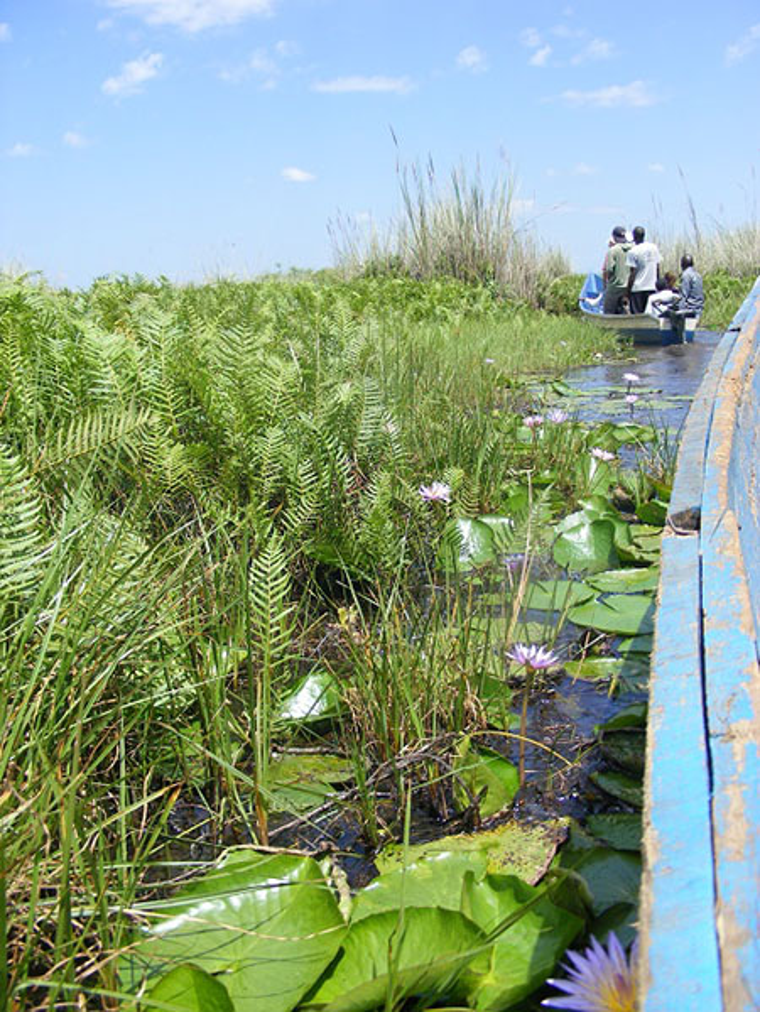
**Question:** What is the distance between the camera and the leaf @ x=245, y=930?
[A] 1.6 meters
[B] 2.9 meters
**Answer:** A

**Question:** How far is the leaf @ x=245, y=930 located from the green lily pad @ x=494, y=845?
[A] 1.8 meters
[B] 0.6 meters
[C] 0.3 meters
[D] 1.0 meters
**Answer:** C

**Question:** Is the width of the leaf @ x=245, y=930 above 0.1 meters?
[A] No
[B] Yes
**Answer:** B

